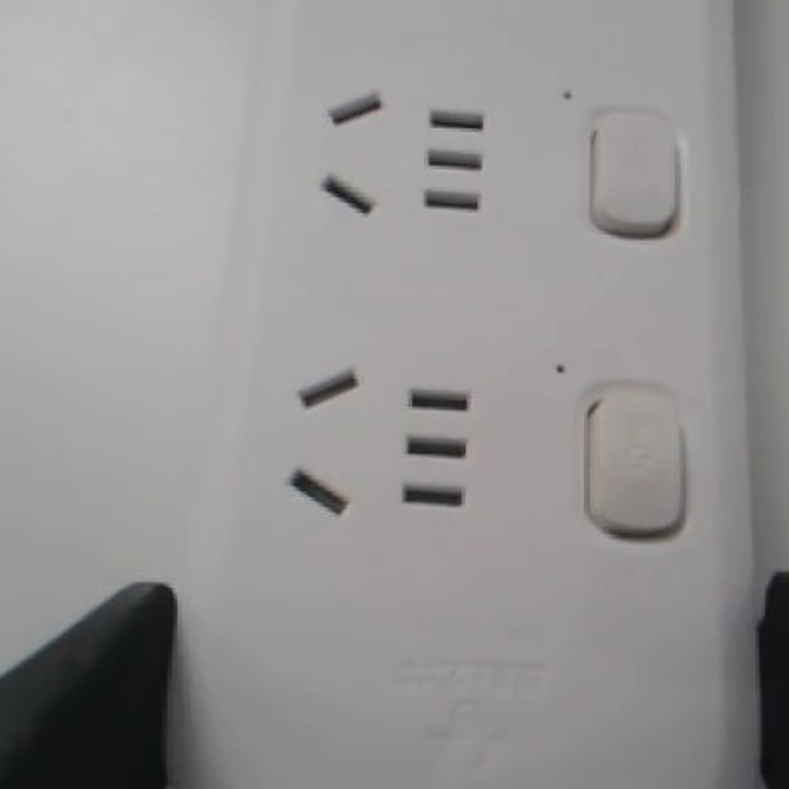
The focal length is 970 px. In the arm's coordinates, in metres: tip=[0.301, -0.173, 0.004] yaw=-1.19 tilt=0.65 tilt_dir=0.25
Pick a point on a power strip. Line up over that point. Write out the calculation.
Power strip: pixel (468, 655)
Spot straight below the gripper: (471, 688)
Offset right in the image ~ -0.001 m
Offset up in the image ~ 0.003 m
Image right, in the arm's axes = (cos(yaw), sin(yaw)) = (cos(-1.19), sin(-1.19)) = (0.372, -0.928)
Image up, in the arm's axes = (-sin(yaw), cos(yaw)) = (0.928, 0.372)
Move = offset right * image right + offset up * image up = -0.001 * (0.372, -0.928) + 0.003 * (0.928, 0.372) = (0.002, 0.002) m
New position = tip + move = (0.301, -0.173) + (0.002, 0.002) = (0.303, -0.171) m
Length of the move = sqrt(0.002**2 + 0.002**2) = 0.003 m
Already lined up (within 0.02 m)? 0.003 < 0.02, so yes
